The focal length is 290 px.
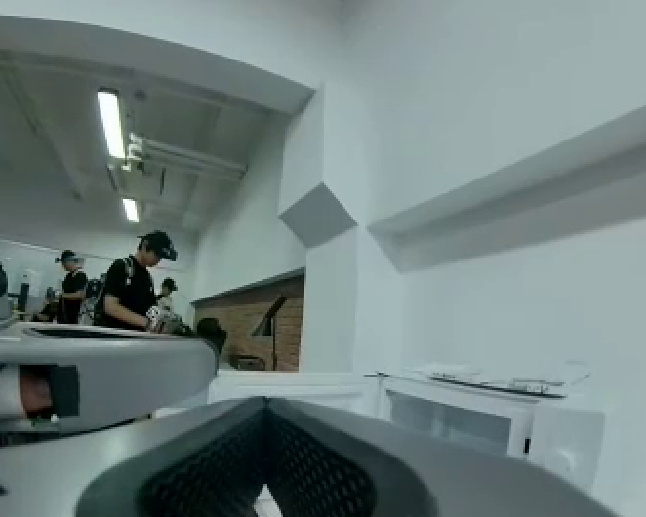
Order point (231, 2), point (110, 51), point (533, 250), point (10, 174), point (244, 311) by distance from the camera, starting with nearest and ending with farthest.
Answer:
point (533, 250) → point (110, 51) → point (231, 2) → point (244, 311) → point (10, 174)

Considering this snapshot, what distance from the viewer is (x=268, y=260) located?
7.078ft

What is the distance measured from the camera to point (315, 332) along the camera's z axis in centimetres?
124.4

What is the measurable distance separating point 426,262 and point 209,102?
265.4cm

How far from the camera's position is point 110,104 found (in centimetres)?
221.3

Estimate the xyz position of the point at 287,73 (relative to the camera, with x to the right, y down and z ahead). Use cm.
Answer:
(-14.1, -85.4, 122.4)

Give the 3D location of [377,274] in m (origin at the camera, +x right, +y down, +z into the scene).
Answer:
(0.203, 0.058, 1.102)

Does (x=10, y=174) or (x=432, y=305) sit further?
(x=10, y=174)

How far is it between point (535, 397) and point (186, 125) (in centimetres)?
386.2

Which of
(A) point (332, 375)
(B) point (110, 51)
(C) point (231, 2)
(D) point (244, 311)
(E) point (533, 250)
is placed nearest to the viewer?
(A) point (332, 375)

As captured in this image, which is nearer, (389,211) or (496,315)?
(496,315)

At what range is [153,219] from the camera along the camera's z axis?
5.58m

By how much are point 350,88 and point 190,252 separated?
5.24m

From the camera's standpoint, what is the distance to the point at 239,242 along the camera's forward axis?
3.00 metres

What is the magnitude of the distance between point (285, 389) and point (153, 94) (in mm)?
3393

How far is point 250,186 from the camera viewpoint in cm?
303.0

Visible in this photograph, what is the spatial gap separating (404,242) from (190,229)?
18.019 feet

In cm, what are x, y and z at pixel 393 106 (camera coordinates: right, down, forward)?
(28.2, -58.2, 107.3)

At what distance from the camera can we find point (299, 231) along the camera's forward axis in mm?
1396

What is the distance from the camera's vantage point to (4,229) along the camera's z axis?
389.7 centimetres

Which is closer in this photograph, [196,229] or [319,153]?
[319,153]

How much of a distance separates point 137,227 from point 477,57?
6.31 m

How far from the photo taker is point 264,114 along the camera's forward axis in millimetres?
2908
